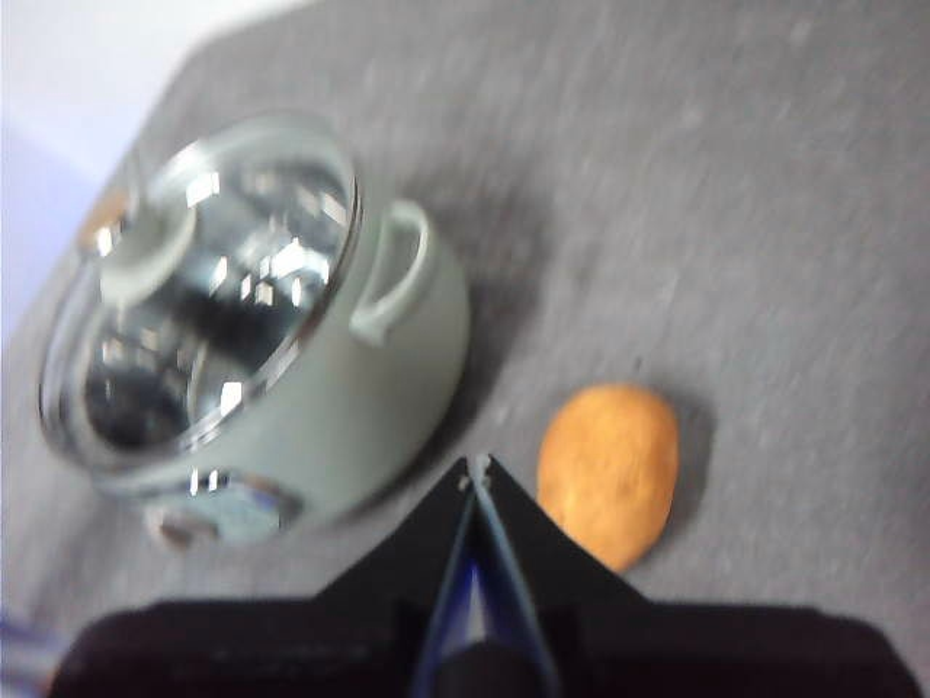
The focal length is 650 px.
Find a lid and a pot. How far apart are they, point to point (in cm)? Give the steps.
Lid: pixel (205, 282), depth ≈ 45.7 cm
Pot: pixel (208, 384), depth ≈ 47.3 cm
Difference across the image ≈ 7.2 cm
Depth difference = 47.3 - 45.7 = 1.6 cm
Straight-line distance = √(difference across the image² + depth difference²) = √(7.2² + 1.6²) = 7.4 cm
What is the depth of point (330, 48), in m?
0.749
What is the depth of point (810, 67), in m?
0.405
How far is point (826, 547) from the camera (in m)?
0.286
